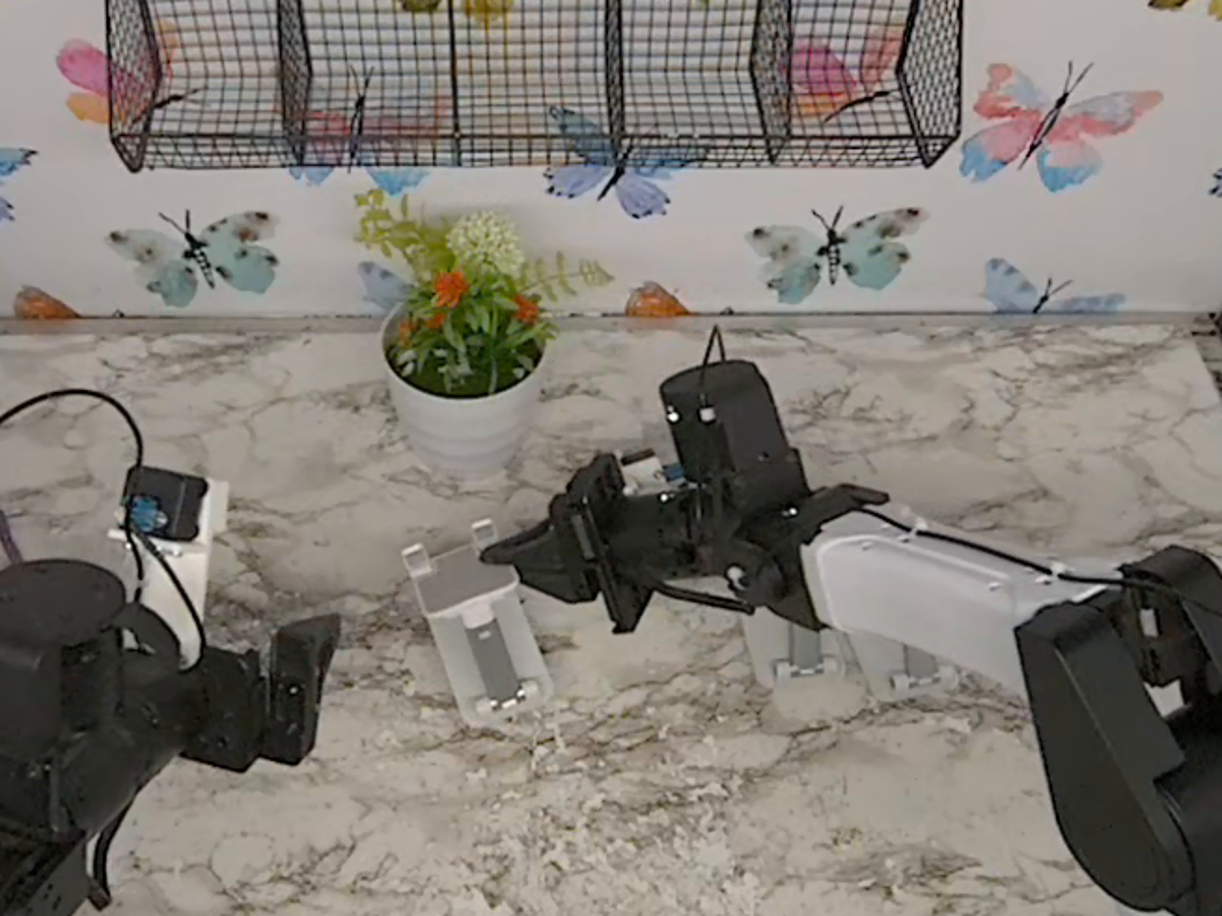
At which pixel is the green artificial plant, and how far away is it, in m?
(476, 321), 0.983 m
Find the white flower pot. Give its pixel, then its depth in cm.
(450, 437), 108.2 cm
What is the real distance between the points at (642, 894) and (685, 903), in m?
0.028
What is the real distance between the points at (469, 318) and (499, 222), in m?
0.112
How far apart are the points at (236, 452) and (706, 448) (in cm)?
47.2
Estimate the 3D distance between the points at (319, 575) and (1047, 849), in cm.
54.8
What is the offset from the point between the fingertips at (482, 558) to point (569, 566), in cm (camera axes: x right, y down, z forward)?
5.6, 0.0, -6.1
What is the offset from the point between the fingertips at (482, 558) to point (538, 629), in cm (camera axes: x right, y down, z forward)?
4.0, 6.0, 10.3
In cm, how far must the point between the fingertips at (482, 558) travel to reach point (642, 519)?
12.8
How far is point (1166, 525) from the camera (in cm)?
110.1
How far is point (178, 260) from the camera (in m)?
1.223
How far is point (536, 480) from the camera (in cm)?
113.4
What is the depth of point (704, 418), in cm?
79.7
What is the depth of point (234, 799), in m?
0.954
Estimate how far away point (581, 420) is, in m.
1.172
